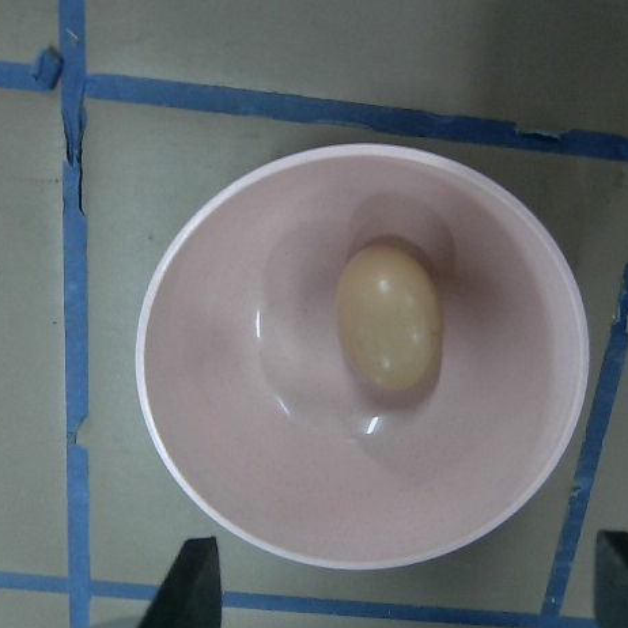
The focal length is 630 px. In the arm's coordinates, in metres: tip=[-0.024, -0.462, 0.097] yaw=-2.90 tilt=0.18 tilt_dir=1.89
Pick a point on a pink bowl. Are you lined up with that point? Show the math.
Pink bowl: pixel (333, 475)
Going straight down, the gripper lands at: (381, 401)
Offset right in the picture ≈ -0.020 m
Offset up in the picture ≈ -0.026 m
Picture right, in the arm's axes = (cos(yaw), sin(yaw)) = (cos(-2.90), sin(-2.90)) = (-0.971, -0.239)
Picture up, in the arm's axes = (-sin(yaw), cos(yaw)) = (0.239, -0.971)
Move = offset right × picture right + offset up × picture up = -0.020 × (-0.971, -0.239) + (-0.026) × (0.239, -0.971) = (0.013, 0.030) m
New position = tip + move = (-0.024, -0.462) + (0.013, 0.030) = (-0.011, -0.432) m
Distance to move = √(0.013² + 0.030²) = 0.033 m
Lined up (within 0.02 m)? 0.033 ≥ 0.02, so no
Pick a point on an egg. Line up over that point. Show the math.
Egg: pixel (388, 306)
Going straight down, the gripper lands at: (381, 401)
Offset right in the picture ≈ 0.002 m
Offset up in the picture ≈ 0.044 m
Picture right, in the arm's axes = (cos(yaw), sin(yaw)) = (cos(-2.90), sin(-2.90)) = (-0.971, -0.239)
Picture up, in the arm's axes = (-sin(yaw), cos(yaw)) = (0.239, -0.971)
Move = offset right × picture right + offset up × picture up = 0.002 × (-0.971, -0.239) + 0.044 × (0.239, -0.971) = (0.009, -0.043) m
New position = tip + move = (-0.024, -0.462) + (0.009, -0.043) = (-0.015, -0.505) m
Distance to move = √(0.009² + (-0.043)²) = 0.044 m
Lined up before the move (within 0.02 m)? 0.044 ≥ 0.02, so no
